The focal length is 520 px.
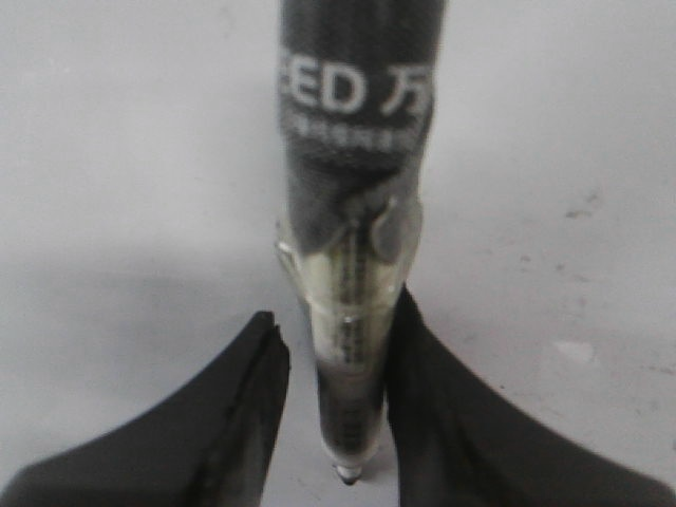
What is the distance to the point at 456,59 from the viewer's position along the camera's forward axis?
0.315 feet

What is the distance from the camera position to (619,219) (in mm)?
104

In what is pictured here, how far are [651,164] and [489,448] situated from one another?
6.5cm

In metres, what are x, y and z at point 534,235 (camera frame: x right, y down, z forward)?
(0.041, 0.001, 0.109)

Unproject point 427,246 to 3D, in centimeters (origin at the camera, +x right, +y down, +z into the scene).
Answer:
(1.9, 0.4, 11.4)

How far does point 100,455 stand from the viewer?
0.06 metres

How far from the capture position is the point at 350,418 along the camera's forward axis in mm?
106

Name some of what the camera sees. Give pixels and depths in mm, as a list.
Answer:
- dark pen (353, 212): 83 mm

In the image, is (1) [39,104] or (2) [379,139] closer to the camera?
(2) [379,139]

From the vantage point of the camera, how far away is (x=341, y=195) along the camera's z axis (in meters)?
0.08

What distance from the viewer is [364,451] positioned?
0.12m

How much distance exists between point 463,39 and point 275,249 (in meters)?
0.06

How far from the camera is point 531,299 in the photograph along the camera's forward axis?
115 mm

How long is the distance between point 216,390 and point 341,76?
0.165 feet

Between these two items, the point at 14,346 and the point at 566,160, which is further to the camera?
the point at 14,346

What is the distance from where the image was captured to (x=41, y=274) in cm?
13.8

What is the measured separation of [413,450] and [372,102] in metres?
0.06

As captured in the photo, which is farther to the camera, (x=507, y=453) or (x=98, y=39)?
(x=98, y=39)
